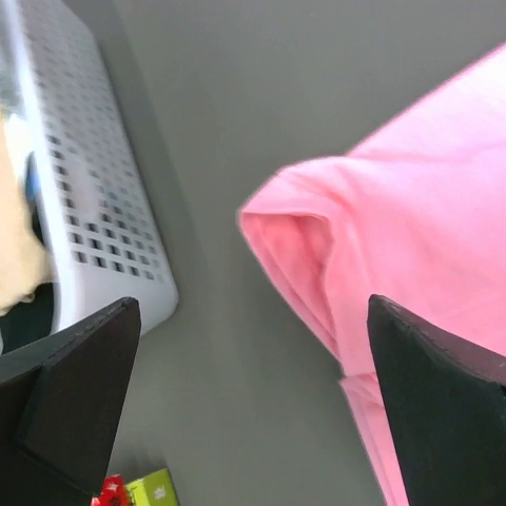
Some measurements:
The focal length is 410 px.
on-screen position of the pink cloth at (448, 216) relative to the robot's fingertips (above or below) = above
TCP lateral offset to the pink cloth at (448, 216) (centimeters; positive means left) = -9.0
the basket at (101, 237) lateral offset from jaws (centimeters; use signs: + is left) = 8.1
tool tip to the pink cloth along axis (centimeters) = 5.4
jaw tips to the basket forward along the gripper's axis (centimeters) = 6.7
